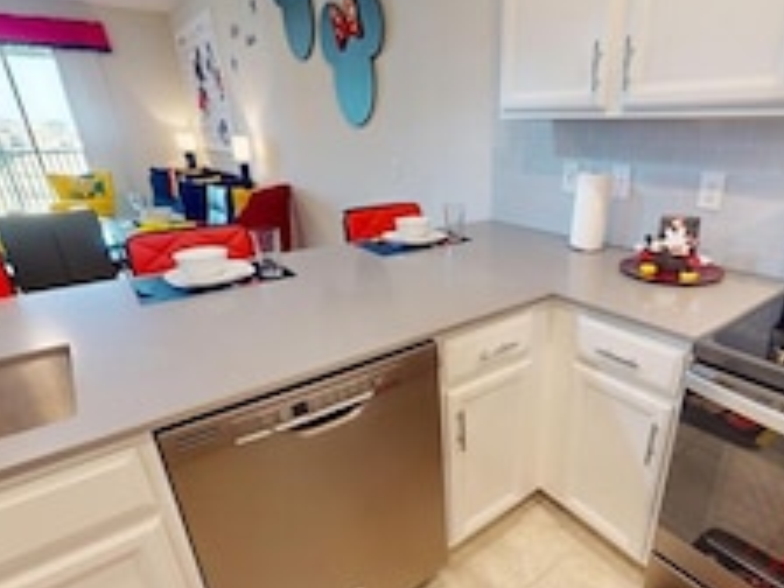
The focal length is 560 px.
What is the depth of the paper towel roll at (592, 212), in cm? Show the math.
Endpoints: (594, 171), (585, 252)
Actual span ≈ 25.5 cm
Span in pixels = √((594 - 585)² + (252 - 171)²) = 81 px
Depth = focal length × actual span / span in pixels = 560 × 25.5 / 81 = 176.3 cm
